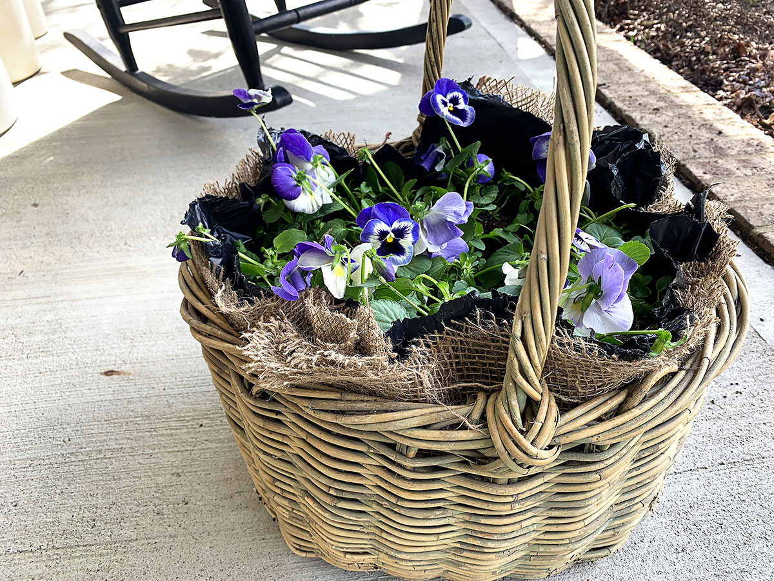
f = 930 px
Does the width of the pansy with dark center at [389, 232] exceed 3 cm?
Yes

The light purple pansy at [610, 292]: how long (cm)?
Probably 5.4 cm.

What's the depth to the burlap fabric liner at [449, 352] (cm)?
Depth: 59.2 cm.

